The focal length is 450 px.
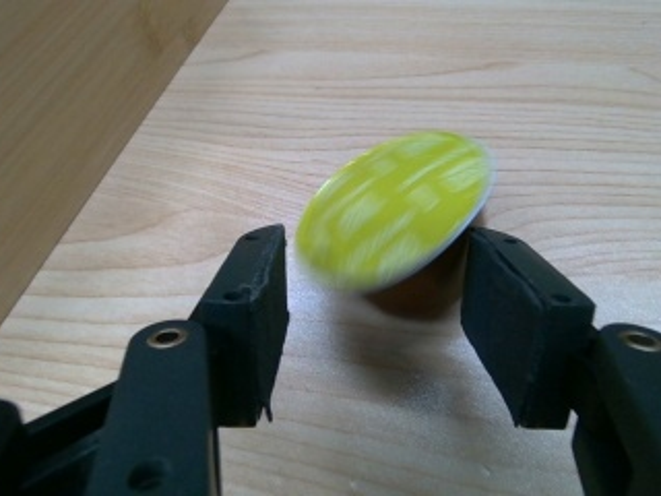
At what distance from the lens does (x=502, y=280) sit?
8.2 centimetres

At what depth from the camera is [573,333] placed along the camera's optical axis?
0.229 ft

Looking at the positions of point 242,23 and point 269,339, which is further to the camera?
point 242,23

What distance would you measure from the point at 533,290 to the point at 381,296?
0.222 ft

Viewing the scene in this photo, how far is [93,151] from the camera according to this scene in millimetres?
181

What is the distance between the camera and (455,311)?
132mm

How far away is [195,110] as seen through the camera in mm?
201

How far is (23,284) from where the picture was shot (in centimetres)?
16.2

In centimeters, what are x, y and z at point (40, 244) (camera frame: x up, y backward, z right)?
(0.1, -16.5, -10.6)

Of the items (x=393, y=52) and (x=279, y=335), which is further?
(x=393, y=52)

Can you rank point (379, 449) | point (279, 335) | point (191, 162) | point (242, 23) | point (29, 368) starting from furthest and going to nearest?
1. point (242, 23)
2. point (191, 162)
3. point (29, 368)
4. point (379, 449)
5. point (279, 335)

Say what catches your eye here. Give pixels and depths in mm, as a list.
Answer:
- tilting yellow-green capsule (395, 220): 108 mm

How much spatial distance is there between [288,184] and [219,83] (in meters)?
0.075

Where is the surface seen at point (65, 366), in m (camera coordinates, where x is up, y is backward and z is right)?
(-0.038, -0.143, -0.084)

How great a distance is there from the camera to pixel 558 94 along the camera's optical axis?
17.1cm

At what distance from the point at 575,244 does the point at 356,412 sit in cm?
8.4

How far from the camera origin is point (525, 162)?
156 millimetres

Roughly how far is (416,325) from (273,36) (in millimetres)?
166
